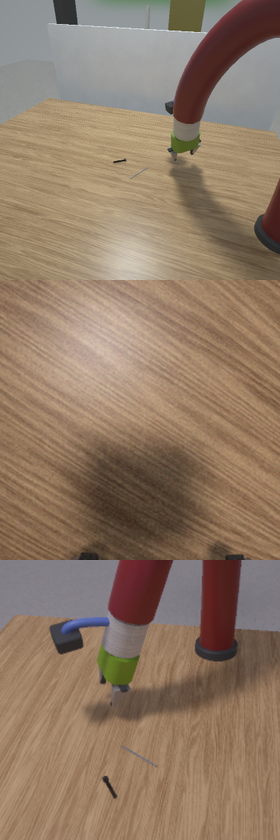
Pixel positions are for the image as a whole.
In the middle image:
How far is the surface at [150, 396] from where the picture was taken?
6.1 inches
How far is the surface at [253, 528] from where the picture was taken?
6.3 inches
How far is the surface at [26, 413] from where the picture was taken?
6.0 inches
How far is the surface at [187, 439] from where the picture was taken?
6.2 inches
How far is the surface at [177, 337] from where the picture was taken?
6.1 inches
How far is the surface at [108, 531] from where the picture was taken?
6.2 inches
